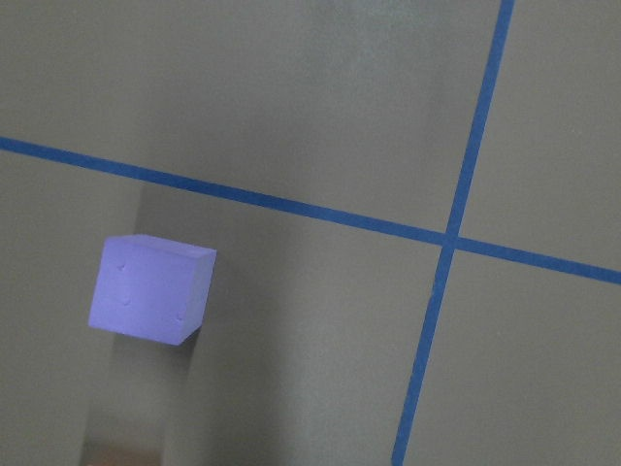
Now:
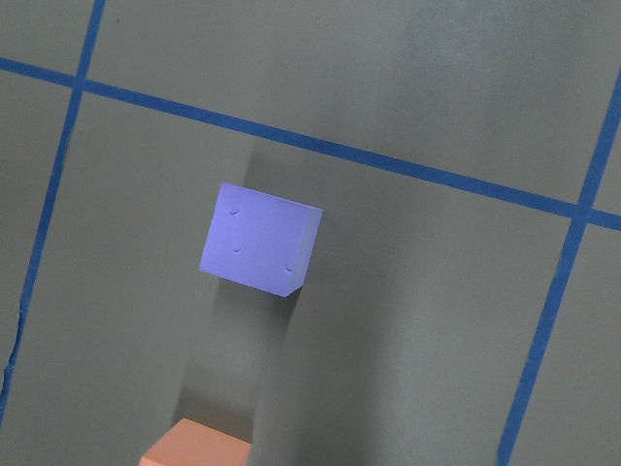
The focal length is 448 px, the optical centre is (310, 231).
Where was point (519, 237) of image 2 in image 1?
[398, 266]
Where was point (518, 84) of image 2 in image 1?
[389, 127]
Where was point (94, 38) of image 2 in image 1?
out of view
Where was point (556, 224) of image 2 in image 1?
[429, 252]
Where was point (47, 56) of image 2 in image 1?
out of view
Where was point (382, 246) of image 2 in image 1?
[276, 281]
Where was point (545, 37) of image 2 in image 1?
[410, 84]
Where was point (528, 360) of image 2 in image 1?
[412, 376]
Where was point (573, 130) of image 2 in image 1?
[438, 168]
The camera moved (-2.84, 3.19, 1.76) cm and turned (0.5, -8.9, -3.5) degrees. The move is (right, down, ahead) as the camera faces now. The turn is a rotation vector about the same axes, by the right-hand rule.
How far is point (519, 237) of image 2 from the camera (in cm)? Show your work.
Same point in image 1: (398, 266)
Lens distortion: small
Without the rotation = (398, 266) rotated by (-0.5, 8.9, 3.5) degrees = (471, 279)
Shift in x = 471 - 519 = -48 px
Pixels from centre = 471 - 310 = 161 px
Depth = (focal length * move right - pixels from centre * move ahead) / shift = (448 * (-2.84) - 161 * 1.76) / (-48) = (-1272.32 - 283.36) / (-48) = -1555.68 / (-48) = 32.4 cm
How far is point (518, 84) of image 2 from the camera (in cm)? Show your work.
Same point in image 1: (389, 127)
Lens distortion: small
Without the rotation = (389, 127) rotated by (-0.5, 8.9, 3.5) degrees = (470, 134)
Shift in y = 134 - 84 = 50 px
Pixels from centre = 134 - 231 = -97 px
Depth = (focal length * move down - pixels from centre * move ahead) / shift = (448 * 3.19 - (-97) * 1.76) / 50 = (1429.12 - (-170.72)) / 50 = 1599.84 / 50 = 32.0 cm
